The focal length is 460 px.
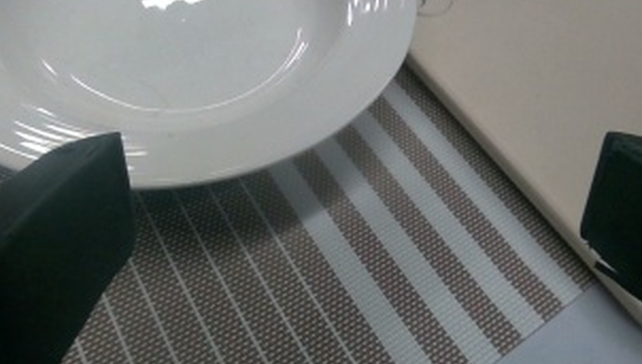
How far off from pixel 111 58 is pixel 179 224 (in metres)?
0.090

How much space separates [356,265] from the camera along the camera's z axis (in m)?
0.177

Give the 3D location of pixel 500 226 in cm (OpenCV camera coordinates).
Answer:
(7.5, 1.9, 19.0)

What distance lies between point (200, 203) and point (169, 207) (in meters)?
0.012

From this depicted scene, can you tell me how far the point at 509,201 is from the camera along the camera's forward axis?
197 millimetres

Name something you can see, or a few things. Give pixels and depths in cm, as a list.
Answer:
- tray [568,64]: 23.7 cm
- plate [156,41]: 22.1 cm
- placemat [305,288]: 17.0 cm

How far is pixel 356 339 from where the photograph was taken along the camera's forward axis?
0.531 ft

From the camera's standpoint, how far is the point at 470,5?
0.838 ft

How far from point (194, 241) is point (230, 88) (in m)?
0.073

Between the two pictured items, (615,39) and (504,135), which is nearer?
(504,135)

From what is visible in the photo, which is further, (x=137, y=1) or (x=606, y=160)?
(x=137, y=1)

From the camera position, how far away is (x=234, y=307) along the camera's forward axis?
0.540 feet

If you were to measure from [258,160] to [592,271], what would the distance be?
14.0 centimetres

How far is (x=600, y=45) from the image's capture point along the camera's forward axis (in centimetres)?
24.7

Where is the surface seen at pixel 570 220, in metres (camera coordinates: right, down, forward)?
(0.102, 0.016, 0.186)

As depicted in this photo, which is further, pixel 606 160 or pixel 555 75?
pixel 555 75

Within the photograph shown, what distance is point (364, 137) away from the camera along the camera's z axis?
209 millimetres

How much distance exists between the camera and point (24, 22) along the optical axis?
8.23 inches
